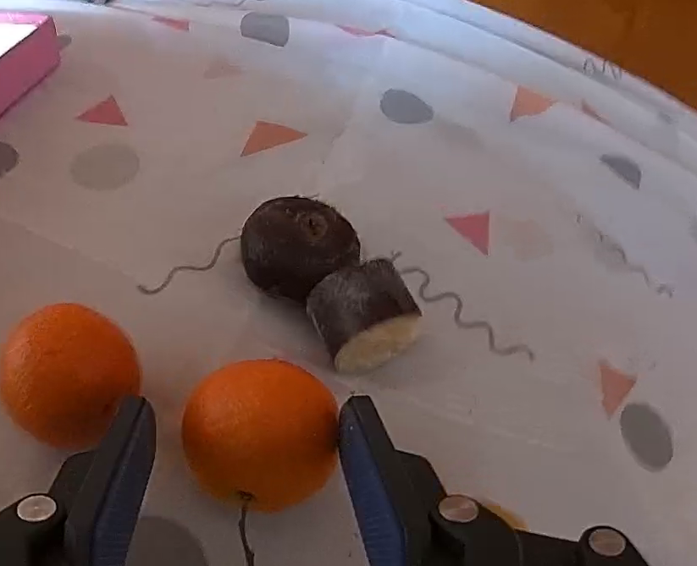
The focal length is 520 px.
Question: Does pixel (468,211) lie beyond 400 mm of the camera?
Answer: Nope

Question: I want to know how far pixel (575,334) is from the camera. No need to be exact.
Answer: 202 mm

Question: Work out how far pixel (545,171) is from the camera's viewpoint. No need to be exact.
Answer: 269 mm

